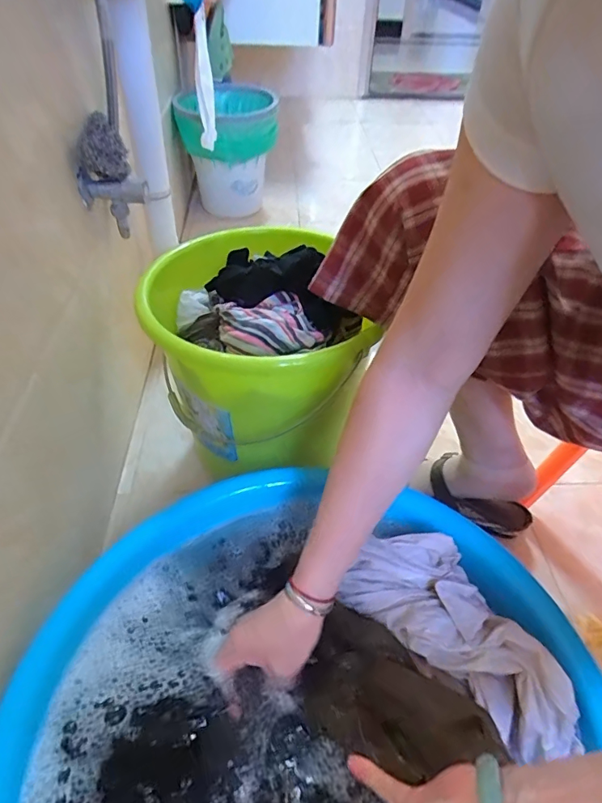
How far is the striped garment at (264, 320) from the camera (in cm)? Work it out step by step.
Edge pixels: (219, 338), (308, 320)
Physical size ≈ 10.8 cm
Apparent size = √((308 − 219)² + (338 − 320)²) = 91 px
Focal length ≈ 480 px
Distance from the camera = focal length × physical size / apparent size = 480 × 10.8 / 91 = 57.0 cm
